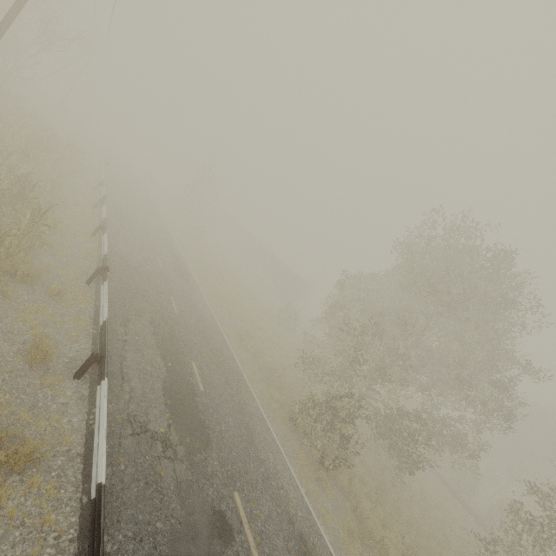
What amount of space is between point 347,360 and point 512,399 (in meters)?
8.30

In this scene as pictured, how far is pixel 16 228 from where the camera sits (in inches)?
355

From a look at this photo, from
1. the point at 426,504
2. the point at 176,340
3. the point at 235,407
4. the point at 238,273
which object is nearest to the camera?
the point at 235,407

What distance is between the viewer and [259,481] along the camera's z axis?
8625mm

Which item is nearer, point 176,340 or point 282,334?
point 176,340

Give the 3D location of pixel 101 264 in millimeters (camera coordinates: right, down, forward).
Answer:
(-8148, -621, 12812)

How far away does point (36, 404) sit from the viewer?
19.8 feet

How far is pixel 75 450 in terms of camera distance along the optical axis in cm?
581

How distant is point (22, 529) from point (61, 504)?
0.61 m

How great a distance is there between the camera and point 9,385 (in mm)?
5945

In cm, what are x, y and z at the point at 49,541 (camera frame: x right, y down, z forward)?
(-368, 425, 448)

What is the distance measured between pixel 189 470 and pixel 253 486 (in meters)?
2.29

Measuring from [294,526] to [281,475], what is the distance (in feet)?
5.32

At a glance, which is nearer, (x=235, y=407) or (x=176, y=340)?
(x=235, y=407)

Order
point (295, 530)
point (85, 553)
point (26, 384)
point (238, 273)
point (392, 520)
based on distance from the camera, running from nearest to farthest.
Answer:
1. point (85, 553)
2. point (26, 384)
3. point (295, 530)
4. point (392, 520)
5. point (238, 273)

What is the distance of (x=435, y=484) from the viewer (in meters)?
23.6

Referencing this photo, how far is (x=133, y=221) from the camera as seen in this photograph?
71.9 feet

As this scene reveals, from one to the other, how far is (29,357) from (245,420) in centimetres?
728

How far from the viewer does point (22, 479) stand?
191 inches

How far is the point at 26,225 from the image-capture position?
8.85 metres

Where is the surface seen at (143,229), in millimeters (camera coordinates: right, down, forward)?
(-10637, -3821, 22031)

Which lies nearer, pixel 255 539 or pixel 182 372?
pixel 255 539
